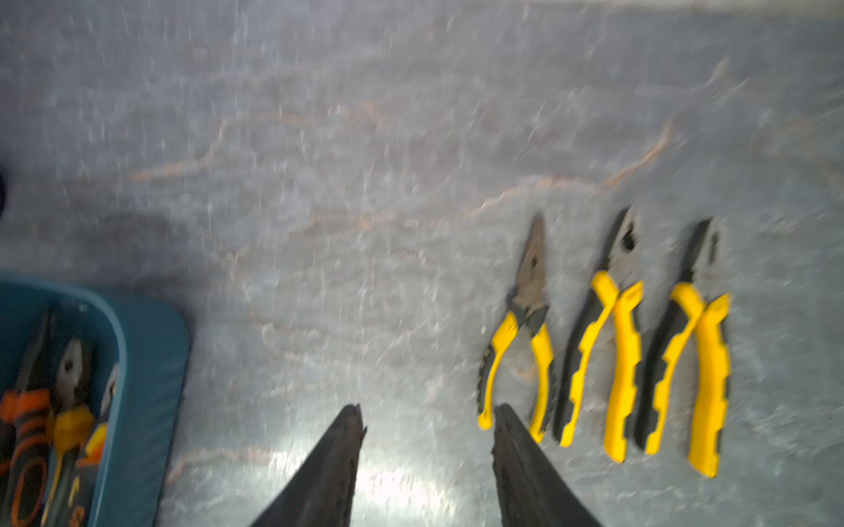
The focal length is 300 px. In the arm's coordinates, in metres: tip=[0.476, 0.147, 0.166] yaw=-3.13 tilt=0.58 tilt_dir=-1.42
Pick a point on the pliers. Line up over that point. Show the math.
Pliers: at (525, 304)
Going straight down, the gripper lands at: (442, 341)
Offset right in the image ≈ 0.066 m
Offset up in the image ≈ 0.030 m
Image right, in the arm's axes = (cos(yaw), sin(yaw)) = (cos(-3.13), sin(-3.13)) = (-1.000, -0.012)
Image up, in the arm's axes = (-sin(yaw), cos(yaw)) = (0.012, -1.000)
Move = offset right · image right + offset up · image up = 0.066 · (-1.000, -0.012) + 0.030 · (0.012, -1.000) = (-0.066, -0.031) m
Goal = tip + move = (0.476, 0.147) + (-0.066, -0.031) = (0.410, 0.116) m
Distance to move = √((-0.066)² + (-0.031)²) = 0.073 m
Lined up to begin with (within 0.02 m)? 0.073 ≥ 0.02, so no
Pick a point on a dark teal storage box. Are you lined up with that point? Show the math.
Dark teal storage box: at (136, 330)
Going straight down, the gripper lands at: (442, 341)
Offset right in the image ≈ -0.221 m
Offset up in the image ≈ 0.012 m
Image right, in the arm's axes = (cos(yaw), sin(yaw)) = (cos(-3.13), sin(-3.13)) = (-1.000, -0.012)
Image up, in the arm's axes = (-sin(yaw), cos(yaw)) = (0.012, -1.000)
Move = offset right · image right + offset up · image up = -0.221 · (-1.000, -0.012) + 0.012 · (0.012, -1.000) = (0.221, -0.009) m
Goal = tip + move = (0.476, 0.147) + (0.221, -0.009) = (0.697, 0.138) m
Distance to move = √(0.221² + (-0.009)²) = 0.221 m
Lined up (within 0.02 m)? 0.221 ≥ 0.02, so no
